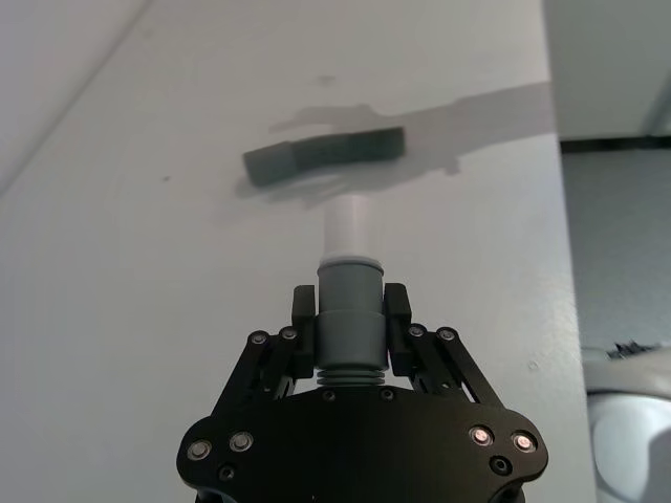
Which one is deeper in the image, the point at (468, 211) or the point at (346, 77)? -> the point at (346, 77)
How far does the point at (346, 77) sit from the point at (468, 211)? Report lengths in mm. -> 174 millimetres
what depth is the point at (81, 40) at
Report lengths in mm. -> 432 millimetres
How much farther from the camera is the point at (631, 209) than the point at (131, 322)? Report lengths in mm. -> 836 millimetres
For this image, determine the depth of the point at (49, 86). Report lengths in mm. -> 413 millimetres
Q: distance between the point at (631, 209) and the point at (532, 383)? Report lengths in mm. -> 1140 millimetres
